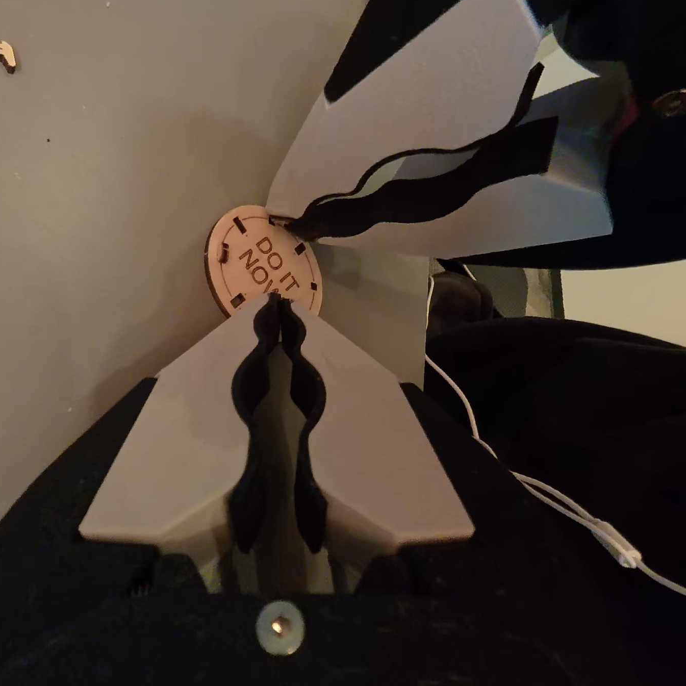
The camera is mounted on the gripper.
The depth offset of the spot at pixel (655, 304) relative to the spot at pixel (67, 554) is 230 cm.
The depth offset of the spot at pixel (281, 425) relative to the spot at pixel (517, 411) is -8 cm.
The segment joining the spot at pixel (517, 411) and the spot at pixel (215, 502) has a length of 20 cm.
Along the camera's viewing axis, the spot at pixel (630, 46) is 7 cm out.
